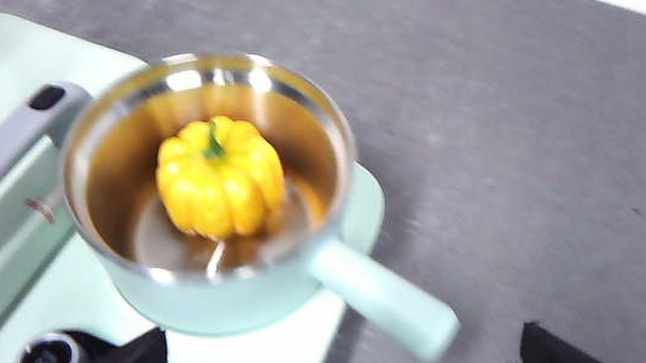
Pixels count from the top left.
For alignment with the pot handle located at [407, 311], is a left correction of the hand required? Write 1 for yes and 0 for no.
0
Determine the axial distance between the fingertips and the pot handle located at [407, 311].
13.7 cm
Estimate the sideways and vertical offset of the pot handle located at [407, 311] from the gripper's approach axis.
right: 3.3 cm and down: 7.6 cm
